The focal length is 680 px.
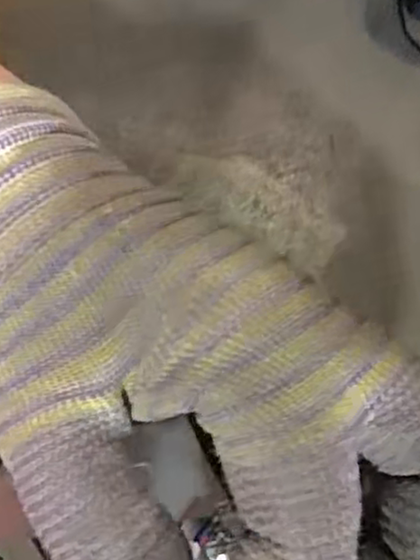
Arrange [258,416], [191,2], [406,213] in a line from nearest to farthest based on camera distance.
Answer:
1. [258,416]
2. [406,213]
3. [191,2]

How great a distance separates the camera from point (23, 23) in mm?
258

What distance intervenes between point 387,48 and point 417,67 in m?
0.014

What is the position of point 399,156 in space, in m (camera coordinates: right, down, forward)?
(0.068, -0.045, 0.249)

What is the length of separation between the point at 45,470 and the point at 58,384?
1.7 centimetres

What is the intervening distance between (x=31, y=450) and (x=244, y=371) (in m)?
0.047

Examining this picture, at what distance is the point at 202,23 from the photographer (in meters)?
0.265

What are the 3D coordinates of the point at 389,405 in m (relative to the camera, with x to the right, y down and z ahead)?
(0.037, 0.026, 0.146)

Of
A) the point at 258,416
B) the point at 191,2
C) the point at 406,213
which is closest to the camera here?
the point at 258,416

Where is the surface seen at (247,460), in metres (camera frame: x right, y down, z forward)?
(0.007, 0.033, 0.130)

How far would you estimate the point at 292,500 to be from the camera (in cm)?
12.8

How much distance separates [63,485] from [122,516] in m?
0.013

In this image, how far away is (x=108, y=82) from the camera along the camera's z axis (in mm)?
258

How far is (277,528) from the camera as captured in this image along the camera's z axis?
0.129 m

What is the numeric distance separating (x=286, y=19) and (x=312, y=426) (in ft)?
0.626

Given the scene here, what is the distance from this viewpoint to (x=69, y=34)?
260 millimetres

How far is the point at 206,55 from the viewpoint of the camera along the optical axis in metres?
0.262

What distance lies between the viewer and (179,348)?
13.5cm

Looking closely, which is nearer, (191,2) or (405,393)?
(405,393)

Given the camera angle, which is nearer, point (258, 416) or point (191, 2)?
point (258, 416)

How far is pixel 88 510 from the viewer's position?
0.136 metres
